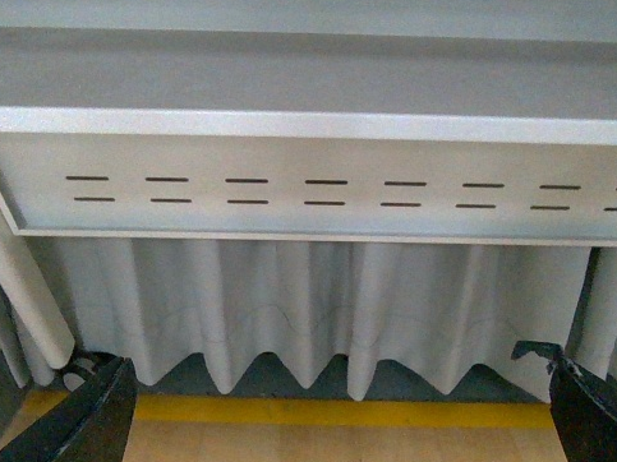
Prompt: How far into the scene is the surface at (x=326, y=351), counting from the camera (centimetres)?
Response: It's 83.9 centimetres away.

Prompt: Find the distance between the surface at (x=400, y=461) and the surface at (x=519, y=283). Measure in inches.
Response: I'd say 12.4 inches.

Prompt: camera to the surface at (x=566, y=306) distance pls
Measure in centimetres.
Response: Its depth is about 72.3 centimetres.

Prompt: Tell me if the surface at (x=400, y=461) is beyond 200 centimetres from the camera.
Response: No.

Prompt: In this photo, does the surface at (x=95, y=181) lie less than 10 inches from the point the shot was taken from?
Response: No.

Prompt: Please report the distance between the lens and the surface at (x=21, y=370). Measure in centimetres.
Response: 78.1 centimetres from the camera.

